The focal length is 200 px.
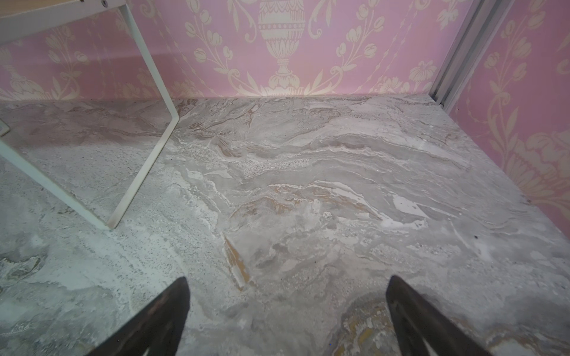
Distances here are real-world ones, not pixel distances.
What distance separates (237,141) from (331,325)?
0.245 metres

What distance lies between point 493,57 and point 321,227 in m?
0.397

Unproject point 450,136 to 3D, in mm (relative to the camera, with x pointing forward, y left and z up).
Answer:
(303, -251, 55)

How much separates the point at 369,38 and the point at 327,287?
1.287ft

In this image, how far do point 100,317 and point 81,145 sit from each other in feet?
0.894

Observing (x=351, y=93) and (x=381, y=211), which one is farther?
(x=351, y=93)

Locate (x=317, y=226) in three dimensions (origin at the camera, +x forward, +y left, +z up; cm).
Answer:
(21.0, -3.4, -5.1)

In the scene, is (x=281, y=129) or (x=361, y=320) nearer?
(x=361, y=320)

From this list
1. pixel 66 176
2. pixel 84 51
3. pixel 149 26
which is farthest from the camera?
pixel 84 51

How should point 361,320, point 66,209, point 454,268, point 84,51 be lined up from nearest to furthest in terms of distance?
point 361,320 < point 454,268 < point 66,209 < point 84,51

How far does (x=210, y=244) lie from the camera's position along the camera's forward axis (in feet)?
0.654

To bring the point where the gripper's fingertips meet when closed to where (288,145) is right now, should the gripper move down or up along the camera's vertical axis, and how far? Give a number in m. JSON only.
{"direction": "up", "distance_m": 0.092}

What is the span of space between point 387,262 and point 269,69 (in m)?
0.369

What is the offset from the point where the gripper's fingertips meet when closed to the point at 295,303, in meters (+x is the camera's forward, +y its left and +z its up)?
(0.069, -0.008, -0.048)

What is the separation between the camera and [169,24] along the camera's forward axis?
1.152 feet

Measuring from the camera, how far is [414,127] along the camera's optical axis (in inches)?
12.59

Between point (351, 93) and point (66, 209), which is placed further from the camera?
point (351, 93)

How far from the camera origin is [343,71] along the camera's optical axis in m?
0.401

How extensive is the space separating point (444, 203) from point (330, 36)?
31.3 cm

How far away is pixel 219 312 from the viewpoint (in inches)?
6.33

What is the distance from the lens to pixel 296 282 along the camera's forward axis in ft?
0.572

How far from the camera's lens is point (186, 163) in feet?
0.912

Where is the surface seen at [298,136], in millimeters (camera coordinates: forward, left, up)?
(313, -21, 57)

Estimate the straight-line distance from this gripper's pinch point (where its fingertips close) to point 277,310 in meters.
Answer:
0.084

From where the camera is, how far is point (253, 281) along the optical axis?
0.176m

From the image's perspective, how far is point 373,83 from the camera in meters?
0.416

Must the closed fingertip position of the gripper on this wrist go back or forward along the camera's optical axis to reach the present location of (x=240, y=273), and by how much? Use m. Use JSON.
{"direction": "forward", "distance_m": 0.085}
